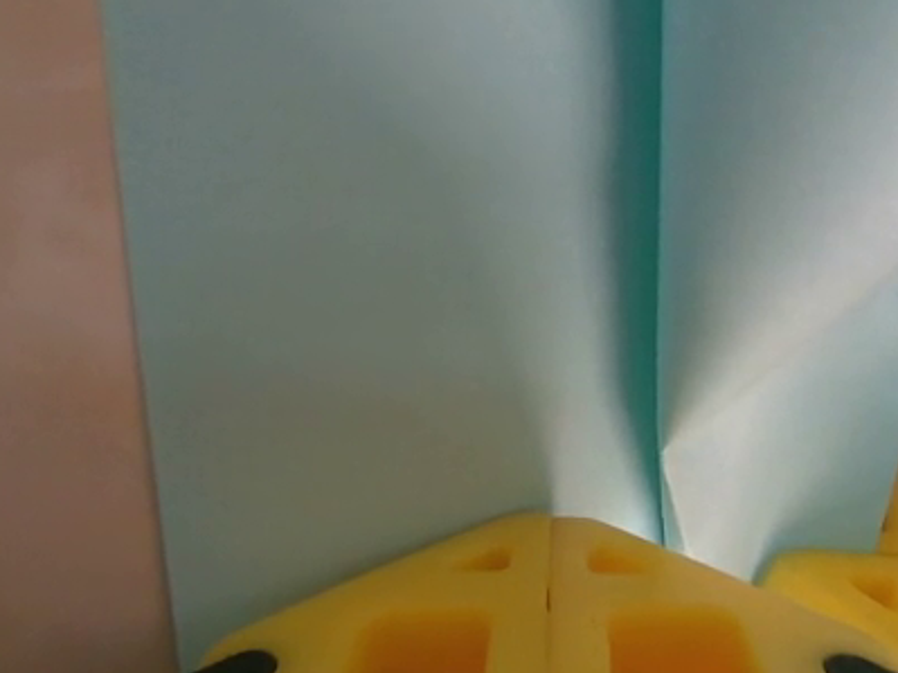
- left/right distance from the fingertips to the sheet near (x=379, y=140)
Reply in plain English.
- The left/right displacement of the sheet near (x=379, y=140) relative to the tool tip is 1.2 centimeters left.
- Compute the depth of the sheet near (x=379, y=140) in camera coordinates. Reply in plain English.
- From where the picture was taken, the sheet near (x=379, y=140) is about 6.2 centimeters away.
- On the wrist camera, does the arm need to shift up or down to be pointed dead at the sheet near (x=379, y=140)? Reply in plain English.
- In the gripper's camera frame, the direction toward the sheet near (x=379, y=140) is up.
